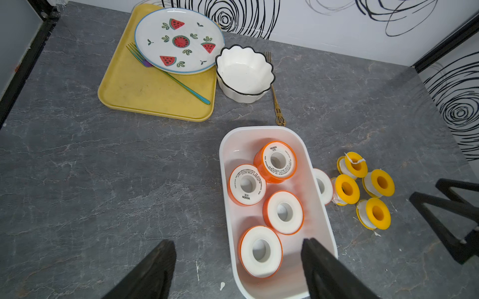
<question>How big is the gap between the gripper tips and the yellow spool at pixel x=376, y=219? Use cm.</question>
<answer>The gap is 39.6 cm.</answer>
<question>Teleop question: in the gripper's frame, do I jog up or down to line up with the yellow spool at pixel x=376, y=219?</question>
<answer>Move down.</answer>
